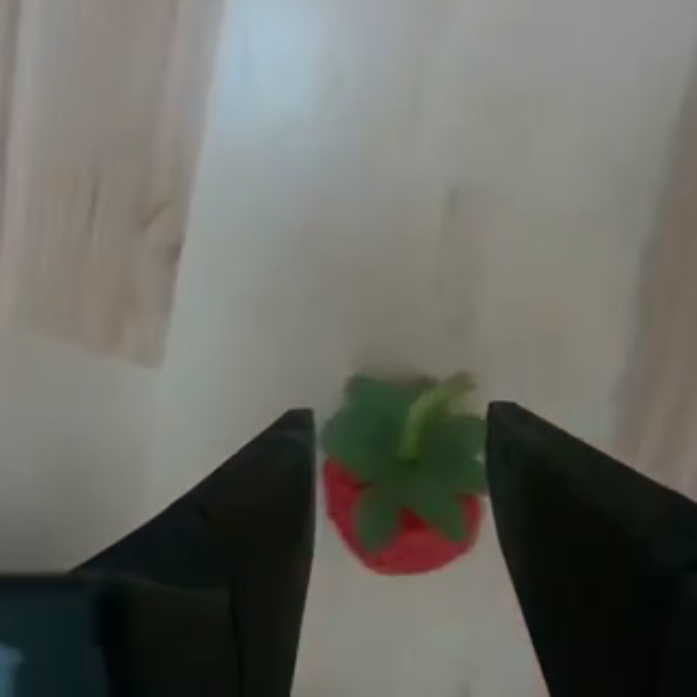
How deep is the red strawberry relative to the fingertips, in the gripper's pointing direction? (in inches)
about 0.8 in
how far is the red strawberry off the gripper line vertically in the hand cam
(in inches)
0.9 in down
